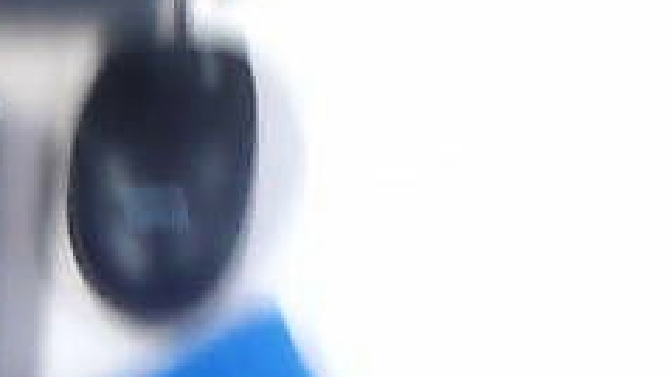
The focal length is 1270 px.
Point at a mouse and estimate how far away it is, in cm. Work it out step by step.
Location: (164, 170)
Endpoints: (150, 323), (174, 37)
Span in pixels = √((174 − 150)² + (323 − 37)²) = 287 px
True span ≈ 9.8 cm
Distance = focal length × true span / span in pixels = 1270 × 9.8 / 287 = 43.4 cm
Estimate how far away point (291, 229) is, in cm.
43.4
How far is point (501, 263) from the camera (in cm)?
43.3
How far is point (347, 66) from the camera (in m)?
0.472
